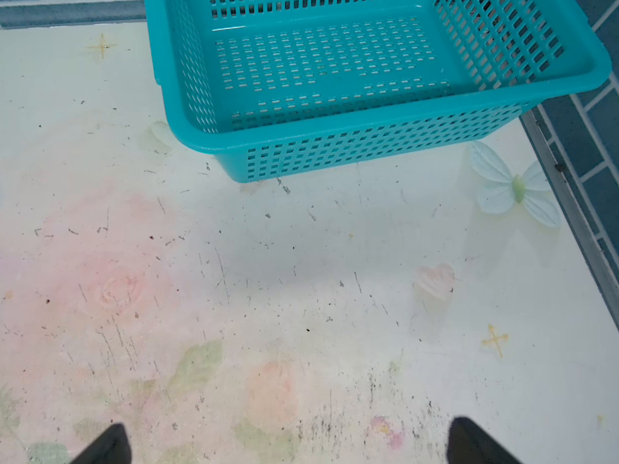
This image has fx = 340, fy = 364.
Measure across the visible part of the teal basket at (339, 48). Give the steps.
Real size ~ 35.7 cm
Edges: (152, 56), (607, 56)
Apparent size = 607 - 152 = 455 px
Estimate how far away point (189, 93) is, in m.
0.26
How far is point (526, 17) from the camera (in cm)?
32.1
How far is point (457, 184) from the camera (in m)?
0.35
